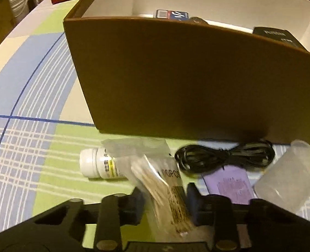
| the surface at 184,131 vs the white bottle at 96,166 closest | white bottle at 96,166 |
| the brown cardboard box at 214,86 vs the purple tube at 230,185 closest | brown cardboard box |
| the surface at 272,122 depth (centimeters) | 15.9 |
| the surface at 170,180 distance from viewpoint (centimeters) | 14.0 |
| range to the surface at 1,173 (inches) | 6.4 |
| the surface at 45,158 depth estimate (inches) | 6.9 |
